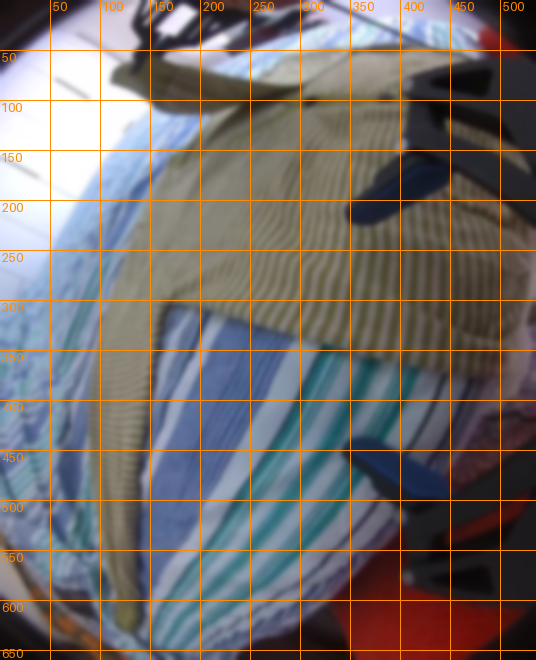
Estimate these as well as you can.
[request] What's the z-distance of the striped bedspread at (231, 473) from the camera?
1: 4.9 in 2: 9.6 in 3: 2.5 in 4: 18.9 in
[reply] 1
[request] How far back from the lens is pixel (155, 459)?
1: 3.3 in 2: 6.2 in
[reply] 2
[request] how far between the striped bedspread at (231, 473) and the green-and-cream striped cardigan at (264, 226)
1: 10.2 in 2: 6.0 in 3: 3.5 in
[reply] 2
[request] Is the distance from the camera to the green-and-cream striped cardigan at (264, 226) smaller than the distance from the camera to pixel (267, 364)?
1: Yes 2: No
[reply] 2
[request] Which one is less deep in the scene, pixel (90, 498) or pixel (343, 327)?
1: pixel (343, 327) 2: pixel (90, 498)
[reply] 1
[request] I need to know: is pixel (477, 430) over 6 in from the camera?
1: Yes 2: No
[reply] 2
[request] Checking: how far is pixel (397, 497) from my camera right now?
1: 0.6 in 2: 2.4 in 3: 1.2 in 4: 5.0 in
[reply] 2
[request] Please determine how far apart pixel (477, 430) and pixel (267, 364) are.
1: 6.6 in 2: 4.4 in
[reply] 2
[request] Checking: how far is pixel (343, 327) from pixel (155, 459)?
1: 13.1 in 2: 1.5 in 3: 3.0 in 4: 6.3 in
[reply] 4
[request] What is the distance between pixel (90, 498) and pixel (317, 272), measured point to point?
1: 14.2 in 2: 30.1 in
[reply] 1
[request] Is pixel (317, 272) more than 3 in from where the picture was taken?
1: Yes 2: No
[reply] 1
